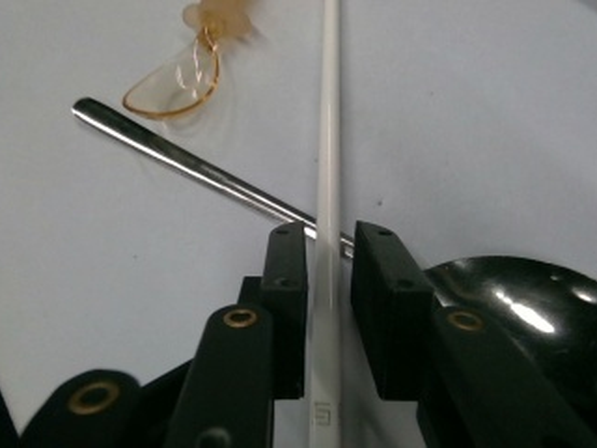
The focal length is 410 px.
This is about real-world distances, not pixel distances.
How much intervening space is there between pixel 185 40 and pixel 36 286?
0.104 meters

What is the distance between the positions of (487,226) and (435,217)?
0.014 meters

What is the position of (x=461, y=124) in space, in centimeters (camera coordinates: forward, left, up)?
(13.0, -5.2, 3.2)

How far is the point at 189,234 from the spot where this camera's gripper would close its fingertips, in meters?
0.042

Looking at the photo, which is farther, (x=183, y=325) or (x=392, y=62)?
(x=392, y=62)

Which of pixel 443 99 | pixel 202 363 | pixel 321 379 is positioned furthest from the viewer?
pixel 443 99

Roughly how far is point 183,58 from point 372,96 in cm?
7.2

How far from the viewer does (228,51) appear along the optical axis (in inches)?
6.05

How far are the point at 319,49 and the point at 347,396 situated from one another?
0.390 ft

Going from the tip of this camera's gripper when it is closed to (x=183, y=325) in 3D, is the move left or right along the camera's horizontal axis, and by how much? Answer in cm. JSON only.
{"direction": "left", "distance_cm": 3.9}

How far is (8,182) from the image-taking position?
0.458 feet

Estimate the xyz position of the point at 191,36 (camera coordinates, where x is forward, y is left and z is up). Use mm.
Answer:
(157, 42, 74)

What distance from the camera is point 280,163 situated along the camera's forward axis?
0.431ft

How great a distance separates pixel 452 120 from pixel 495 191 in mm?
28

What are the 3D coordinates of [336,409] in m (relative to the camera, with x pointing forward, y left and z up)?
(0.082, -0.008, -0.037)

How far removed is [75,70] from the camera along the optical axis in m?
0.157

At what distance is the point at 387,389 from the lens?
7.4 cm

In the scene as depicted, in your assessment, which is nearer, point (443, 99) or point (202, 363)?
point (202, 363)

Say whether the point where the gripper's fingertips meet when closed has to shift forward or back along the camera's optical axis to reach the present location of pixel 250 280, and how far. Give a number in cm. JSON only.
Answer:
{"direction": "back", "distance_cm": 2.7}

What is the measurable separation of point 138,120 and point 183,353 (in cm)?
8.5

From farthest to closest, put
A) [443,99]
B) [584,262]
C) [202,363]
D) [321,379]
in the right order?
[443,99] → [584,262] → [321,379] → [202,363]

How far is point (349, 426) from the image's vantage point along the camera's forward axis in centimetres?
8.4

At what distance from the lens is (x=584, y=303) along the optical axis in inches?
3.31

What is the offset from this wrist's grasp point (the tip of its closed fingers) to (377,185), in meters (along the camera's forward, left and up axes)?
(0.013, -0.018, 0.018)

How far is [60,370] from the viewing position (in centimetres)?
11.2

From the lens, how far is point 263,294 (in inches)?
2.83

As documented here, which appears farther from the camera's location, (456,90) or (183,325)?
(456,90)
